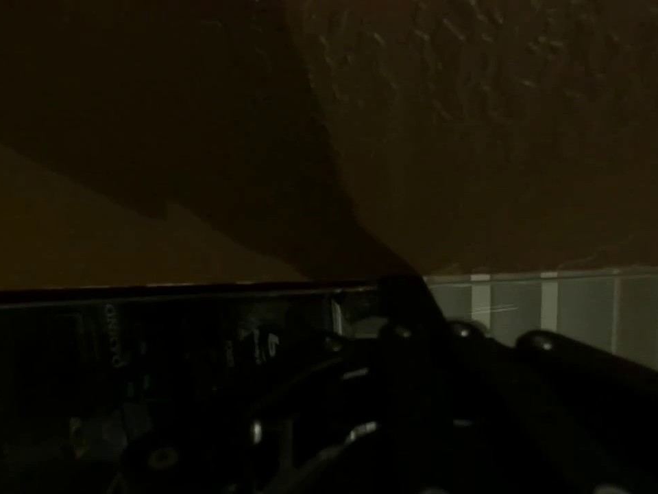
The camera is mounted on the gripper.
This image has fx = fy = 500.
- the brown wall at x=524, y=150 camera depth: 165 mm.
- the black machine at x=22, y=391 camera depth: 252 mm.
- the point at x=18, y=210 camera depth: 175 mm.
- the point at x=369, y=245 camera depth: 171 mm.
